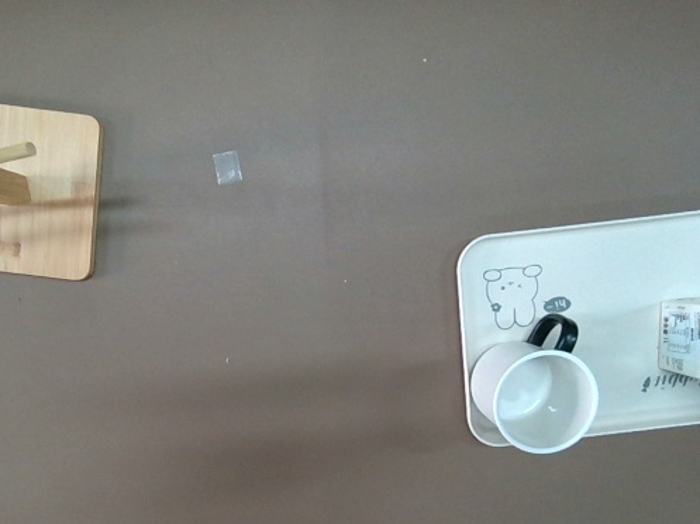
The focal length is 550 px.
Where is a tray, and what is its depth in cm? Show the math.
Location: (604, 275)
Edge pixels: (590, 222), (613, 432)
Apparent size = √((613 − 590)² + (432 − 222)²) = 211 px
Physical size ≈ 22.3 cm
Depth = focal length × physical size ÷ apparent size = 550 × 22.3 ÷ 211 = 58.1 cm
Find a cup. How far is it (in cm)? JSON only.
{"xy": [533, 390], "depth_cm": 57.1}
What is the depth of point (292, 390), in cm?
56.9
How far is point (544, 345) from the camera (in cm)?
55.9
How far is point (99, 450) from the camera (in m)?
0.578
